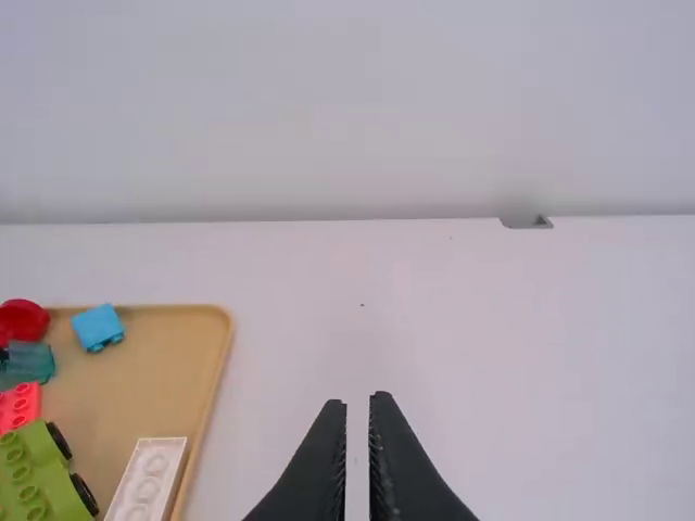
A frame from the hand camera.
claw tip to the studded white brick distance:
0.226 metres
